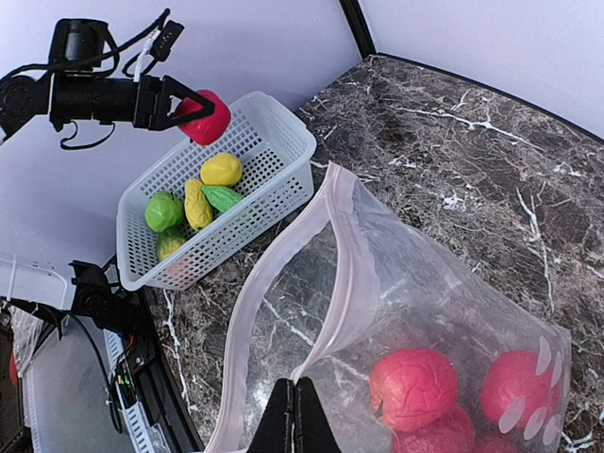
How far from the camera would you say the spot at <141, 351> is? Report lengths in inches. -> Looks like 18.3 in.
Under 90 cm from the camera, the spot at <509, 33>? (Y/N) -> Y
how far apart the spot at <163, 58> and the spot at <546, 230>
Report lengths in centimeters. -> That's roughly 51.8 cm.
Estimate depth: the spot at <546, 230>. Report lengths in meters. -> It's about 0.310 m away.
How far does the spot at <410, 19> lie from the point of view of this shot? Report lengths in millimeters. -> Depth: 527 mm.
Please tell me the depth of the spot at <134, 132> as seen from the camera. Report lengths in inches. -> 21.9 in, roughly.
